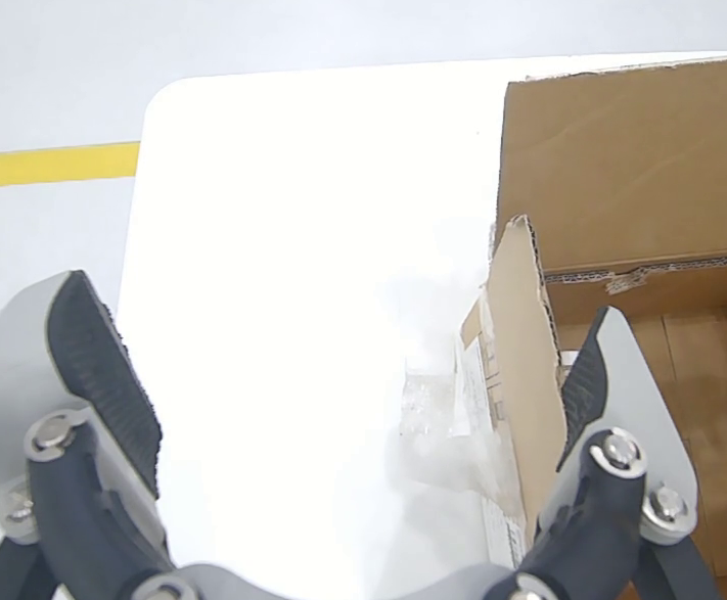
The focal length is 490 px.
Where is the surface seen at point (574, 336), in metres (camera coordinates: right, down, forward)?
(0.189, 0.033, 0.441)

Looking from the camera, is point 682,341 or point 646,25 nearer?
point 682,341

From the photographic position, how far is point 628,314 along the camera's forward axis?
0.414 meters

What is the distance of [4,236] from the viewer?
1186mm

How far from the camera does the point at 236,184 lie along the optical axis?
1.656 ft

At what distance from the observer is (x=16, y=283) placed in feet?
3.785

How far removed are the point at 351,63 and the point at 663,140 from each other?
1.144 metres

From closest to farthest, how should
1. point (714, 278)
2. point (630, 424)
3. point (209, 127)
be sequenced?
point (630, 424) → point (714, 278) → point (209, 127)

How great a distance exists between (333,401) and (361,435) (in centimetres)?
4.0

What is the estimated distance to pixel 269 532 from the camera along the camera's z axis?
42.2 cm

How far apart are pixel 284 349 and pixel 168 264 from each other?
151 mm

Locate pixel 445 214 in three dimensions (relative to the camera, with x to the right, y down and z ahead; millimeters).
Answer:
(82, -86, 487)

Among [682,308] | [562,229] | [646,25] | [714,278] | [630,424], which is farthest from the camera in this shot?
[646,25]

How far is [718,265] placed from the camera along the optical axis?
0.305 metres

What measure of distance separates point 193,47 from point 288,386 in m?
1.202

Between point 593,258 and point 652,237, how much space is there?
1.36 inches

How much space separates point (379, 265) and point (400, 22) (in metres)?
1.058

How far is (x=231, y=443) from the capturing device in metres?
0.441

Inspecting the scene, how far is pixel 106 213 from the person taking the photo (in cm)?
118.5

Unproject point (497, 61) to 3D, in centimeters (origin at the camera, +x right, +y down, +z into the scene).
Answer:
(14.7, -26.2, 52.7)

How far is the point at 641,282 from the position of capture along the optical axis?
0.324m

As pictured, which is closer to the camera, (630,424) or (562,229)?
(630,424)

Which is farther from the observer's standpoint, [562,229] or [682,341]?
[682,341]
